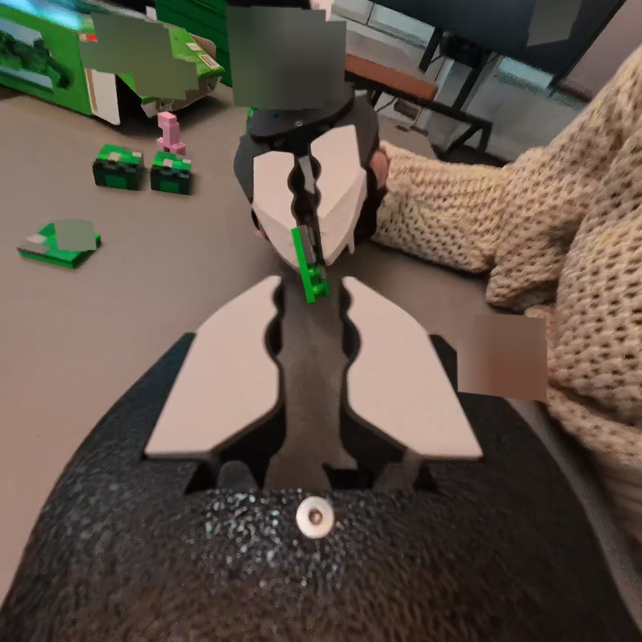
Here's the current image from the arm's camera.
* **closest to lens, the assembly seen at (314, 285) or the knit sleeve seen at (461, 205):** The assembly.
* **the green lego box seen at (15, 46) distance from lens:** 28.4 cm.
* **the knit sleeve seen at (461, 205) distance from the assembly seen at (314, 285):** 21.9 cm.
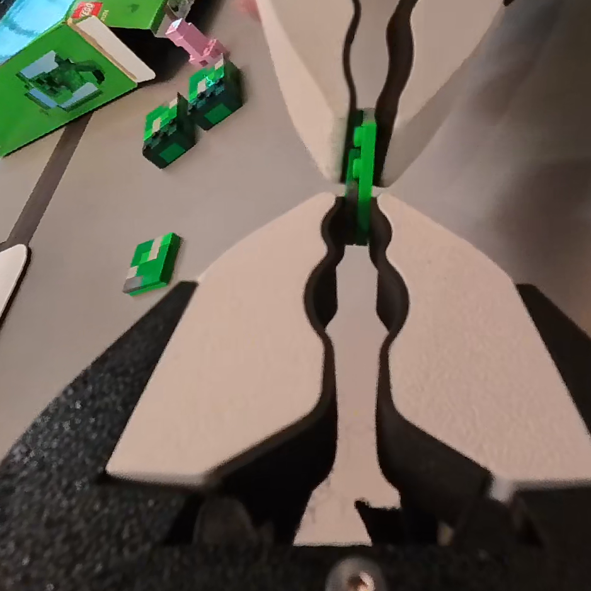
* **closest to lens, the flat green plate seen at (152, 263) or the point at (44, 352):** The flat green plate seen at (152, 263).
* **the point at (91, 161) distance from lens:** 45.0 cm.
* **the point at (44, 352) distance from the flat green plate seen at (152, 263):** 10.3 cm.
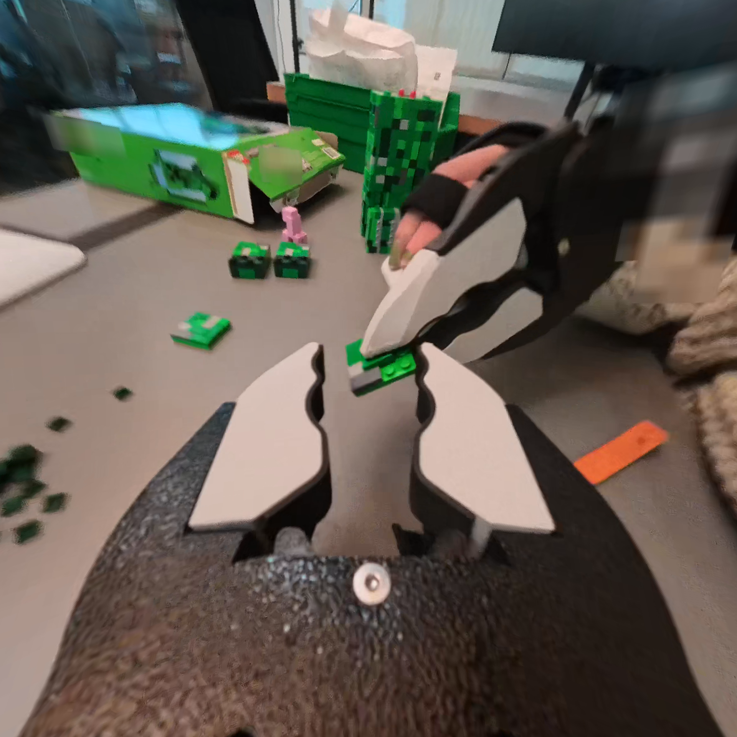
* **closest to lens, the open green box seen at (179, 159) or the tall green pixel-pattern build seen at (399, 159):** The tall green pixel-pattern build.
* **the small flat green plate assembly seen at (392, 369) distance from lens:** 14.4 cm.
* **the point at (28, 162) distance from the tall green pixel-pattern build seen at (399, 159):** 323.0 cm.
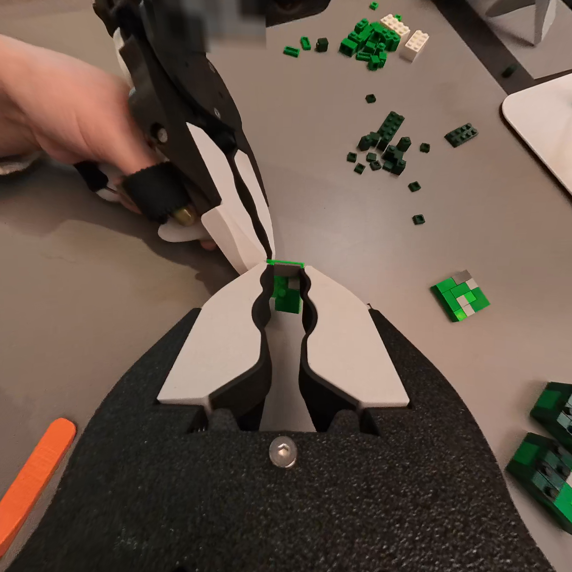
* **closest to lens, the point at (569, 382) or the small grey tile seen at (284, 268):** The small grey tile seen at (284, 268).
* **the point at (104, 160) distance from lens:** 12.9 cm.
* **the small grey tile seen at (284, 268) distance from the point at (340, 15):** 34.0 cm.
